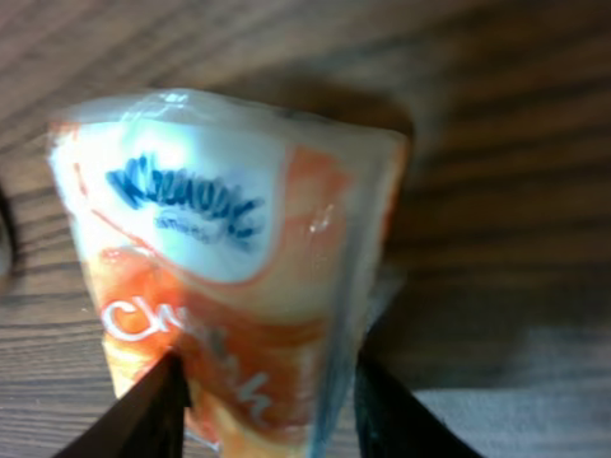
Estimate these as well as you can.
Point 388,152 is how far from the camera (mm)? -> That's 67 mm.
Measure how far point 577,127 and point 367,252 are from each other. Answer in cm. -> About 4 cm apart.
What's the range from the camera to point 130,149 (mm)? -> 64 mm from the camera.
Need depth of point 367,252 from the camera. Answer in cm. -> Approximately 7 cm.
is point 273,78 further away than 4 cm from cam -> yes
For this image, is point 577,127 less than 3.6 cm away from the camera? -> no
